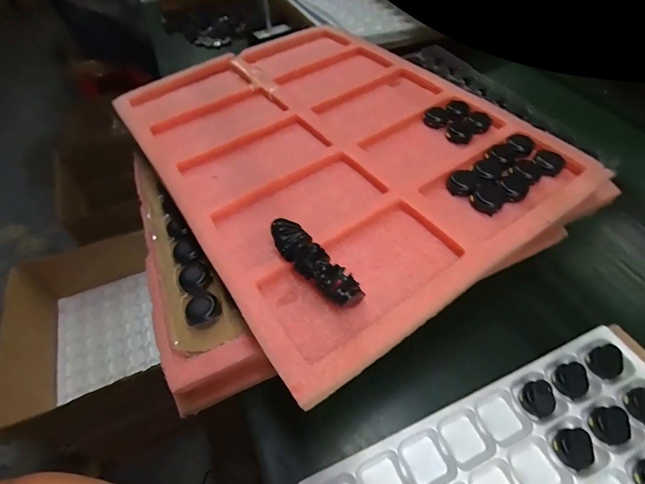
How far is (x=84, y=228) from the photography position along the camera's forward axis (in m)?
1.164

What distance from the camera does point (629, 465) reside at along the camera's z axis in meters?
0.301

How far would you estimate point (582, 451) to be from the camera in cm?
30.1

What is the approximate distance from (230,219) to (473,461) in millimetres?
315

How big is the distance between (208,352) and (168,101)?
1.143 ft

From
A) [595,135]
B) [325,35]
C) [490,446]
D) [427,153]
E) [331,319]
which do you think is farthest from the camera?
[595,135]

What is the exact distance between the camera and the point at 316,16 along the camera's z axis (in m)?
0.752

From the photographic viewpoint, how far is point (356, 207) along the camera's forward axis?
34.2cm

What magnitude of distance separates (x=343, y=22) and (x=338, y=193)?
53.7 cm

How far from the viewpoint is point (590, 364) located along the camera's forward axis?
352 millimetres

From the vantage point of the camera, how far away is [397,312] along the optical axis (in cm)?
26.3

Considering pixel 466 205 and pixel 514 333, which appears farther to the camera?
pixel 514 333

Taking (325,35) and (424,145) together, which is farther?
(325,35)

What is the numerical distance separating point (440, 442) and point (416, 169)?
0.879 feet

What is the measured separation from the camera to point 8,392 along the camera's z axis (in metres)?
0.881

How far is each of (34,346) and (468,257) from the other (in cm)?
108.4

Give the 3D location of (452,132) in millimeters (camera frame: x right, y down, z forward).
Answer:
(150, -126, 397)

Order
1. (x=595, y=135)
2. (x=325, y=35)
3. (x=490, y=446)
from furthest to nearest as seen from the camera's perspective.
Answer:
(x=595, y=135) → (x=325, y=35) → (x=490, y=446)

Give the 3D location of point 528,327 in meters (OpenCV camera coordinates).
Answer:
(0.249, 0.103, 0.415)

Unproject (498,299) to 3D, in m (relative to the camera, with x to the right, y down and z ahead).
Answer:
(0.216, 0.071, 0.422)

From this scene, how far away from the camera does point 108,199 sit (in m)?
1.073

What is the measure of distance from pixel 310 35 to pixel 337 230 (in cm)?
40.8

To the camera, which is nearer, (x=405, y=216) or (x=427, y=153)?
(x=405, y=216)
